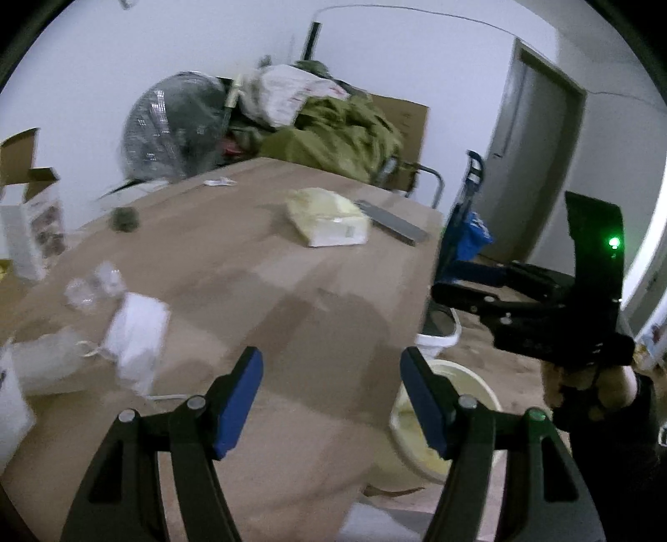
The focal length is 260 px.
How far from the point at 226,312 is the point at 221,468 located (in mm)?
153

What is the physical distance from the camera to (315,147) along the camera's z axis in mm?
711

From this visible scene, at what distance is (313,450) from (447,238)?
4.358 feet

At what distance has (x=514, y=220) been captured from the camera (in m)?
2.030

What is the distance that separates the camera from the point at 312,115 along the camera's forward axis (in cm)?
79.6

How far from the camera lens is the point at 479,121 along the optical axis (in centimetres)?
143.1

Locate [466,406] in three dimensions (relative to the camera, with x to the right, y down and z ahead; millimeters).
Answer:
(45, 40, 69)

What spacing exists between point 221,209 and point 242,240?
119 mm

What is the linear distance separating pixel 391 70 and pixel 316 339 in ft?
6.666

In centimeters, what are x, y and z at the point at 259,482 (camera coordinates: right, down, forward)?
(-4.6, 13.3, 12.9)

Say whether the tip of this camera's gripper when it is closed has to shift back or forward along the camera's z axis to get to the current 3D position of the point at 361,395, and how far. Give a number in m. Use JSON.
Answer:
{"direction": "forward", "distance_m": 0.070}

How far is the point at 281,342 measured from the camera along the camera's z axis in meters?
0.230

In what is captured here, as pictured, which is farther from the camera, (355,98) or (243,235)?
(355,98)

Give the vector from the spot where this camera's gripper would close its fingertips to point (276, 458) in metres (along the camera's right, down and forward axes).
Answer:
(-0.037, 0.087, 0.015)

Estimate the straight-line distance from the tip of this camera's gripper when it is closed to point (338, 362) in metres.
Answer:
0.101

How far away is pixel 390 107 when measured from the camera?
1521 millimetres

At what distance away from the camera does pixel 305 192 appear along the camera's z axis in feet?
1.285

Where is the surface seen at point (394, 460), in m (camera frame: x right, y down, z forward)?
(0.098, 0.265, 0.307)

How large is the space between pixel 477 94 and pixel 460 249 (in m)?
1.340

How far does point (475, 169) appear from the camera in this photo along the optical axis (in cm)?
104.4

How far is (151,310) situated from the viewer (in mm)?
201

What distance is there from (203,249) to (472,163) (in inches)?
52.39

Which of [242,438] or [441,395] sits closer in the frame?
[441,395]

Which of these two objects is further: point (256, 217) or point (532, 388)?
point (532, 388)

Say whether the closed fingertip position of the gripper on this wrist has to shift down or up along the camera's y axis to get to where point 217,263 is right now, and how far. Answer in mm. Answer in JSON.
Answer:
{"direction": "up", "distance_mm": 61}

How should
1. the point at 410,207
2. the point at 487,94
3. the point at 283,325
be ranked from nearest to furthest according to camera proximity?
the point at 283,325
the point at 410,207
the point at 487,94

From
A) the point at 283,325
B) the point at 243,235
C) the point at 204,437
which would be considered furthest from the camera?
the point at 243,235
